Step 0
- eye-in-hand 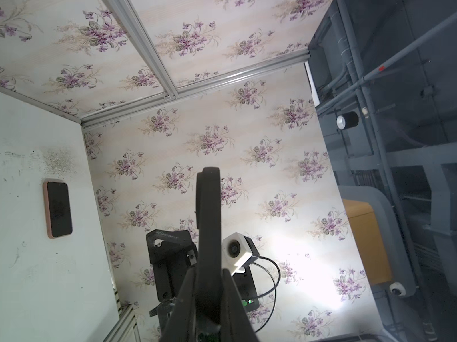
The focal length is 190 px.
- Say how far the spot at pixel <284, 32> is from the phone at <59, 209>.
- Approx. 0.879 m.
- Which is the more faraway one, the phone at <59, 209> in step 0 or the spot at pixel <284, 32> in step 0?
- The spot at pixel <284, 32> in step 0.
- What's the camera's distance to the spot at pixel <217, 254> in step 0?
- Approx. 0.079 m.
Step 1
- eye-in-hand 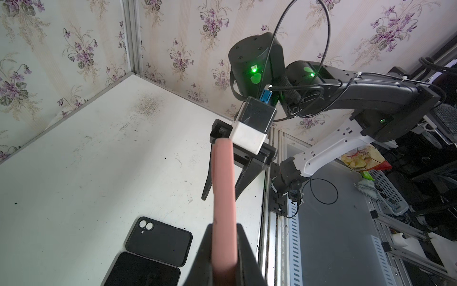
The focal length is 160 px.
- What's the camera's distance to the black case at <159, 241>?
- Approx. 0.407 m.
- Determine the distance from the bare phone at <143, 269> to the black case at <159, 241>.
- Approx. 0.059 m.
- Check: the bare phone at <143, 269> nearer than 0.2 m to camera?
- No.
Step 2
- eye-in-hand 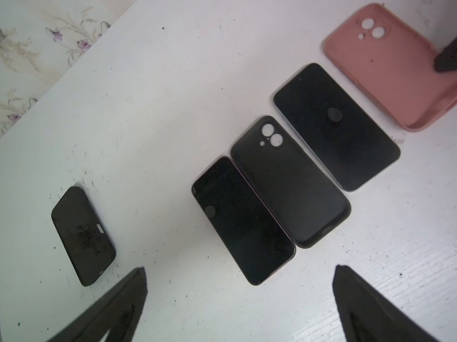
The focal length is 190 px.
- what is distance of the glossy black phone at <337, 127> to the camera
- Approx. 0.221 m.
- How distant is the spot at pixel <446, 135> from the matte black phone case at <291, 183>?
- Approx. 0.164 m.
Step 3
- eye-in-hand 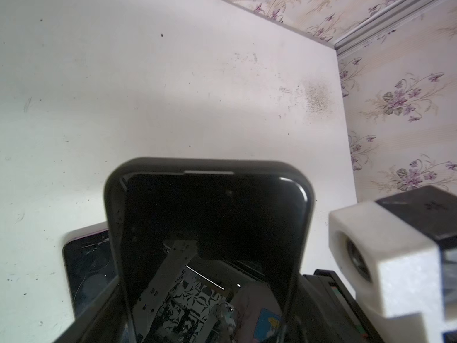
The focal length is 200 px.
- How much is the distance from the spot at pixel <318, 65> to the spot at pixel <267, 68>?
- Approx. 0.217 m.
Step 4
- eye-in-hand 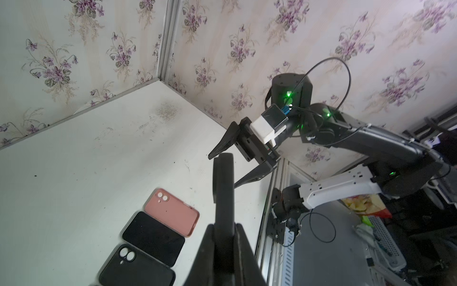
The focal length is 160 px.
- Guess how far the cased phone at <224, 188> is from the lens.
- Approx. 0.091 m.
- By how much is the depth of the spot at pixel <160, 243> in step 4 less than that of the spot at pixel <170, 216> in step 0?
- 0.376 m.
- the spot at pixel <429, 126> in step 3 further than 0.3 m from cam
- Yes.
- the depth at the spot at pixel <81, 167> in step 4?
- Approx. 0.442 m.
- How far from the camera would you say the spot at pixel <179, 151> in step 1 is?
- Approx. 0.583 m.
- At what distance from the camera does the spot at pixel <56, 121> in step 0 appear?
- Approx. 0.580 m.
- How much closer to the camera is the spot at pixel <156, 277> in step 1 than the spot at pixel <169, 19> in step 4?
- 0.319 m.
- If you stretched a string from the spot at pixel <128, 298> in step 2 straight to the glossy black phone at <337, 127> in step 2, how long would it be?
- Approx. 0.241 m.
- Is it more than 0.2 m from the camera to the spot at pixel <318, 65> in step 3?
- Yes.
